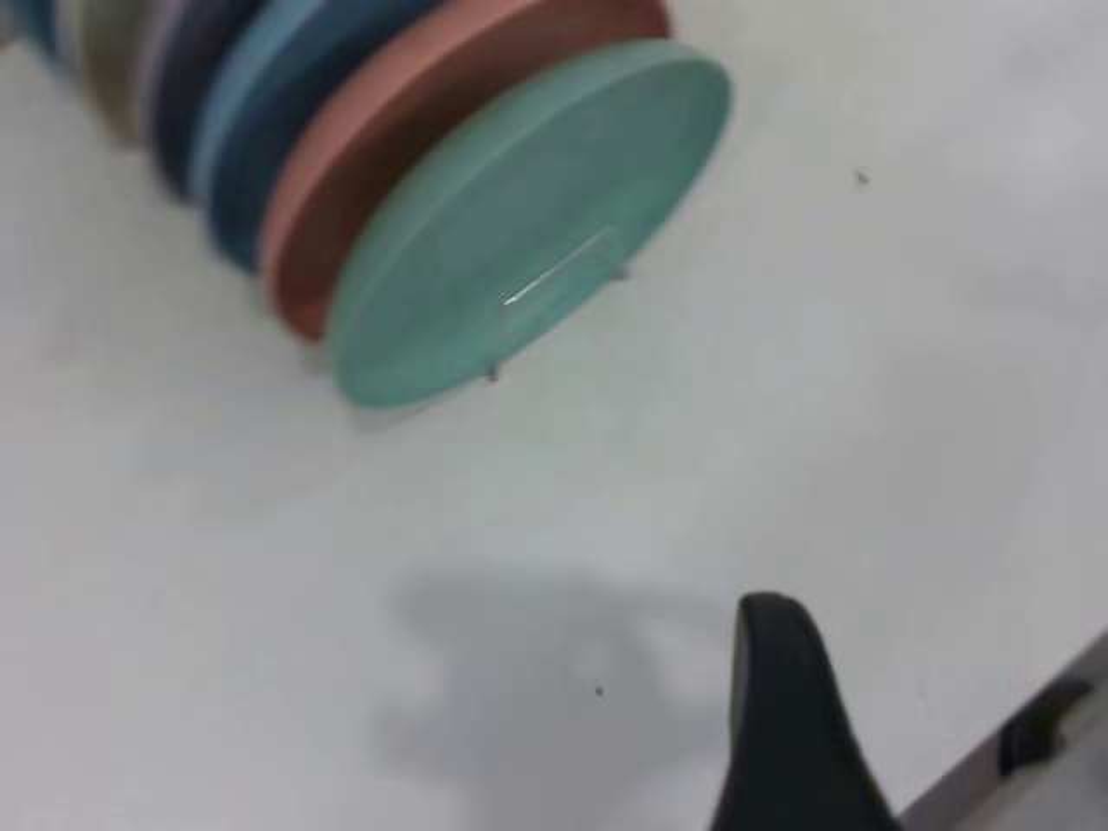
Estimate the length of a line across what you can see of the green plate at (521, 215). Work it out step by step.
Real span ≈ 18.2 cm
Edges: (337, 380), (700, 54)
Span in the image = √((700 - 337)² + (380 - 54)²) = 488 px
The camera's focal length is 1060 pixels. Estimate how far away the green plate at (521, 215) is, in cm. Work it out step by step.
Distance = focal length × real span / span in the image = 1060 × 18.2 / 488 = 39.5 cm
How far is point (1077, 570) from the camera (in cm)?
52.2
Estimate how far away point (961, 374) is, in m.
0.533
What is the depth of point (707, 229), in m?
0.540
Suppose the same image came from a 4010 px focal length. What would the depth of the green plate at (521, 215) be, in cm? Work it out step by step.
Distance = focal length × real span / span in the image = 4010 × 18.2 / 488 = 149.6 cm
